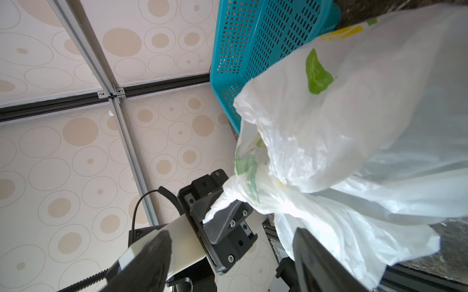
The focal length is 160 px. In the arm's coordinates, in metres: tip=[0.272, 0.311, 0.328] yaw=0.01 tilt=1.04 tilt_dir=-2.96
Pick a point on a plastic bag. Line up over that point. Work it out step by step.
Plastic bag: pixel (327, 110)
Going straight down, the gripper lands at: (300, 196)
Offset right in the image ≈ -0.005 m (measured parallel to the ground, though from here the point appears right of the landing spot)
Offset up in the image ≈ 0.059 m
Image right, in the arm's axes = (cos(yaw), sin(yaw)) = (cos(0.01), sin(0.01)) = (1.000, 0.010)
Image up, in the arm's axes = (-sin(yaw), cos(yaw)) = (-0.010, 1.000)
Move = offset right · image right + offset up · image up = -0.005 · (1.000, 0.010) + 0.059 · (-0.010, 1.000) = (-0.006, 0.059) m
Target = tip + move = (0.272, 0.311) + (-0.006, 0.059) = (0.266, 0.370) m
Length of the move = √((-0.006)² + 0.059²) = 0.059 m
Lined up to begin with (within 0.02 m)? 0.059 ≥ 0.02, so no
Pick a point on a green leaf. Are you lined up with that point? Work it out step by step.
Green leaf: pixel (312, 66)
Going straight down, the gripper lands at: (300, 196)
Offset right in the image ≈ -0.040 m (measured parallel to the ground, though from here the point appears right of the landing spot)
Offset up in the image ≈ 0.072 m
Image right, in the arm's axes = (cos(yaw), sin(yaw)) = (cos(0.01), sin(0.01)) = (1.000, 0.010)
Image up, in the arm's axes = (-sin(yaw), cos(yaw)) = (-0.010, 1.000)
Move = offset right · image right + offset up · image up = -0.040 · (1.000, 0.010) + 0.072 · (-0.010, 1.000) = (-0.041, 0.072) m
Target = tip + move = (0.272, 0.311) + (-0.041, 0.072) = (0.231, 0.383) m
Length of the move = √((-0.041)² + 0.072²) = 0.083 m
Lined up (within 0.02 m)? 0.083 ≥ 0.02, so no
